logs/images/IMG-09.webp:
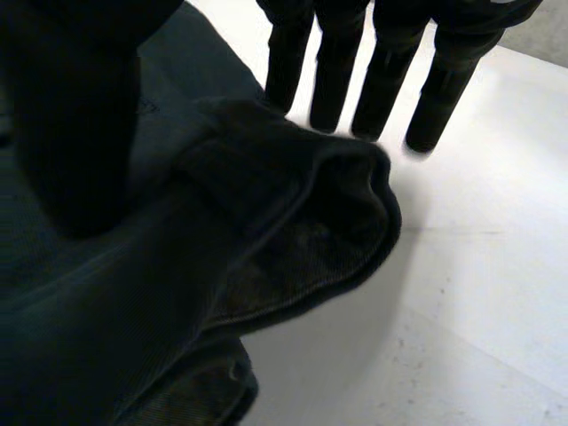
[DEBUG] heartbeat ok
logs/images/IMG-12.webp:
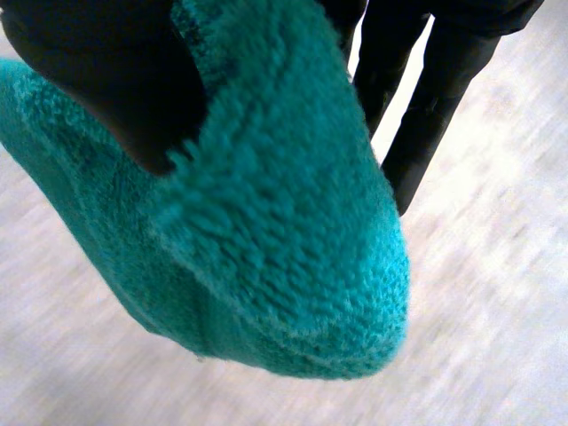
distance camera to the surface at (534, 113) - 74.0 cm.
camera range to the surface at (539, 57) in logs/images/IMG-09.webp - 49.3 cm.
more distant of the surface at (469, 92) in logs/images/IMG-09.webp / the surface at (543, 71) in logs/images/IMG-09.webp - The surface at (543, 71) in logs/images/IMG-09.webp.
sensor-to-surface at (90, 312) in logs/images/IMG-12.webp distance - 41.6 cm.
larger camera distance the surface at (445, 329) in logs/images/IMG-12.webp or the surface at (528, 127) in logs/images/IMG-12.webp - The surface at (528, 127) in logs/images/IMG-12.webp.
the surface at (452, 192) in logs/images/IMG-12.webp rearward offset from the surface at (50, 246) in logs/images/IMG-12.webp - 18.2 cm.
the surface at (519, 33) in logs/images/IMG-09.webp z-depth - 49.1 cm.
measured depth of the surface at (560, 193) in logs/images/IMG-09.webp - 20.8 cm.
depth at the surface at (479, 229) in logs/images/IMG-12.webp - 59.8 cm.
